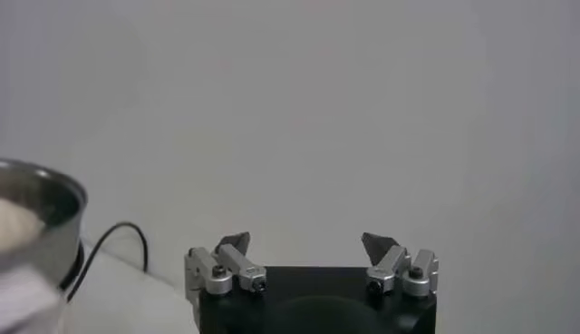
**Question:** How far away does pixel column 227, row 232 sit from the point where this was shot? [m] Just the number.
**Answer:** 0.495

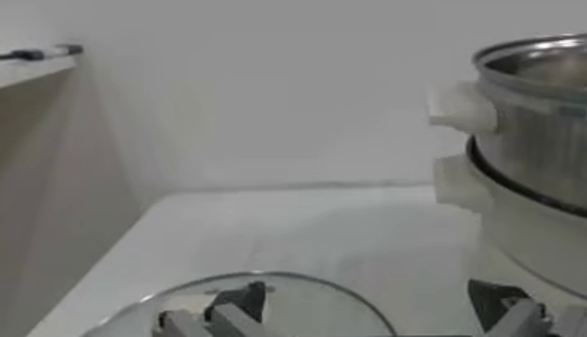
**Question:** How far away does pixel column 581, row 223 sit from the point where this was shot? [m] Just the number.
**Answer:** 0.272

